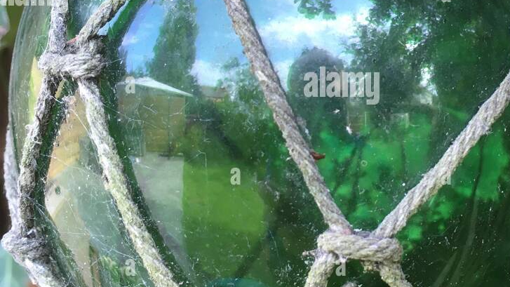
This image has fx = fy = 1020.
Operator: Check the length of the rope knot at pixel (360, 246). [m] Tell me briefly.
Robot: Around 0.017 m long.
